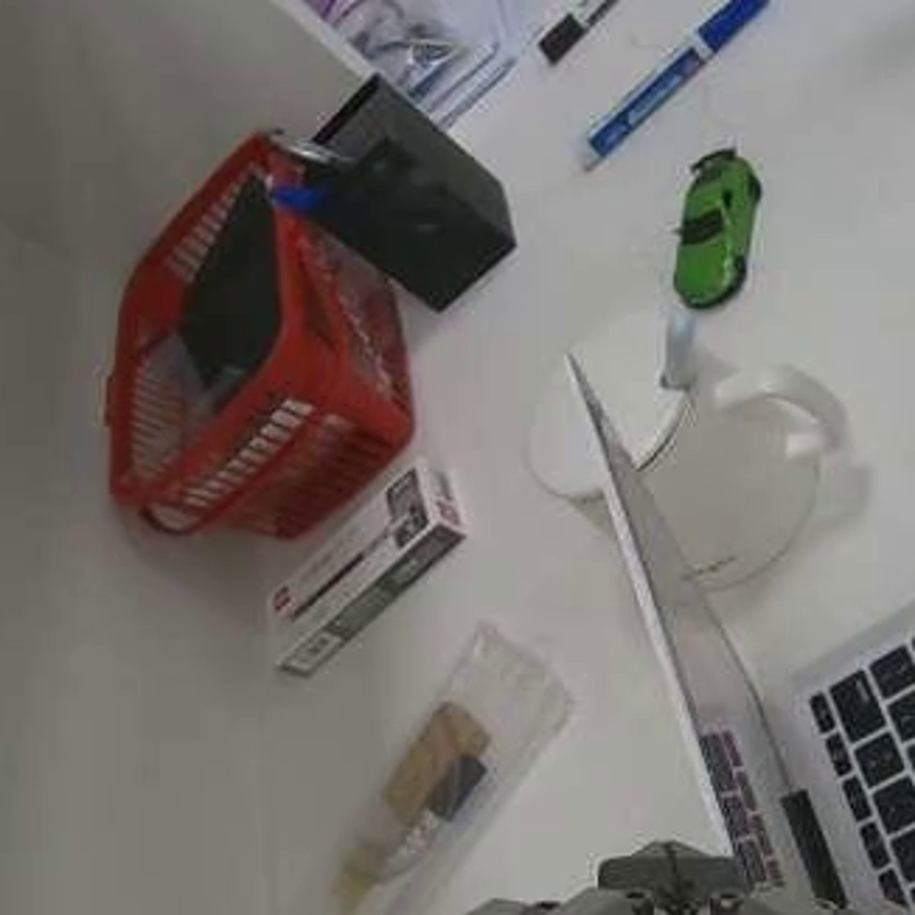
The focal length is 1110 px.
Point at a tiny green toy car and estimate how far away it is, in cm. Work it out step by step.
Pixel: (725, 186)
Opposite edges: (683, 223), (750, 235)
Apparent size = √((750 - 683)² + (235 - 223)²) = 68 px
Real size ≈ 3.6 cm
Depth = focal length · real size / apparent size = 1110 · 3.6 / 68 = 58.8 cm
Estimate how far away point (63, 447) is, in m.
0.679
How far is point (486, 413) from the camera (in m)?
0.654
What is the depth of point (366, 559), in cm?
63.8
